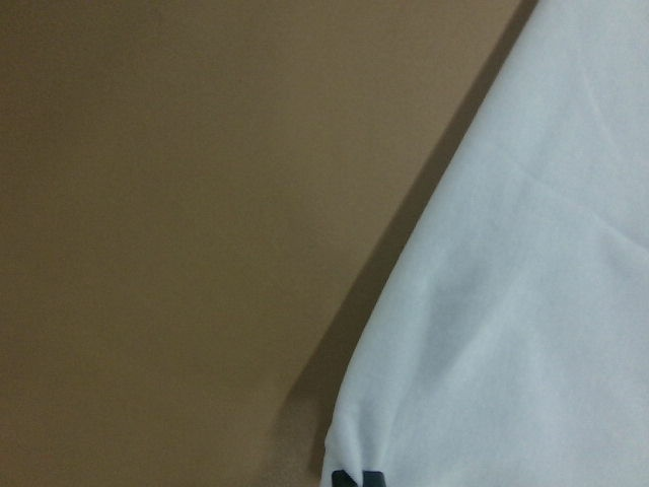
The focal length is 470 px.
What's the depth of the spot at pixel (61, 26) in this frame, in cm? About 16.1 cm
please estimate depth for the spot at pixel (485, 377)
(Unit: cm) About 17.2 cm
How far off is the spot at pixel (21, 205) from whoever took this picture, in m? About 0.159 m
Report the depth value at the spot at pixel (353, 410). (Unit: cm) About 16.0 cm
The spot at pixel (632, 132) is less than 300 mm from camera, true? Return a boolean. True
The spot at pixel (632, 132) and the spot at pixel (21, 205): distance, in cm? About 22.5 cm
